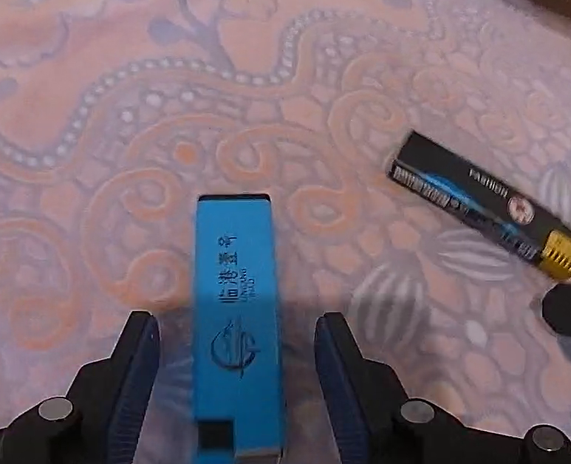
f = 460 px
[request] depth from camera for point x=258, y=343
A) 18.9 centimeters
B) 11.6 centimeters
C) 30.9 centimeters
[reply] B
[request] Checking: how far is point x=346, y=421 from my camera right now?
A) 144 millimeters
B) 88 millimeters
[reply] B
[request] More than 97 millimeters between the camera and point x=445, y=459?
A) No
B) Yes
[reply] A
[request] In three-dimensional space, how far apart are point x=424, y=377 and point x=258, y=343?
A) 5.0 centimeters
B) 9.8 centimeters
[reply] A
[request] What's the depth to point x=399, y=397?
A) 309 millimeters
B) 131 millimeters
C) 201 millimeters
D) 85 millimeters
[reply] D
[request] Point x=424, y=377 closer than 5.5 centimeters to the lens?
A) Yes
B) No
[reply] B
